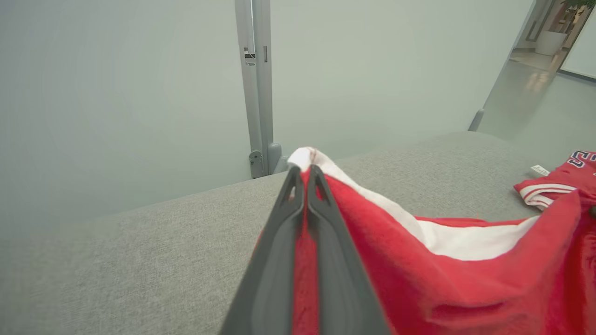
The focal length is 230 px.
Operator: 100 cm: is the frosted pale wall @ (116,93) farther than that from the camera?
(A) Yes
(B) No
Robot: (B)
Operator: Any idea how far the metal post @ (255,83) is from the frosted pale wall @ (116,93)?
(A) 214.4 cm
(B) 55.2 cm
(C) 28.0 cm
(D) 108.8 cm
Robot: (C)
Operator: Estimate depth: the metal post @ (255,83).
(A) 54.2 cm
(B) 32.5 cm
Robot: (A)
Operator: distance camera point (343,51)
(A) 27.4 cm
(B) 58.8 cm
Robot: (B)
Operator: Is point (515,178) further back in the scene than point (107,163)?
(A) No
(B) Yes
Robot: (A)
